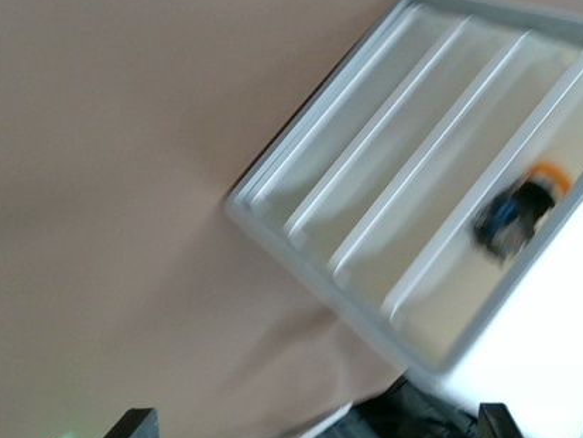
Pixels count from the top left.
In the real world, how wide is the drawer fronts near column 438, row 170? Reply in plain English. Something like 28.6 cm.
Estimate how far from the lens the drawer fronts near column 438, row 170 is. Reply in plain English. About 43.3 cm.
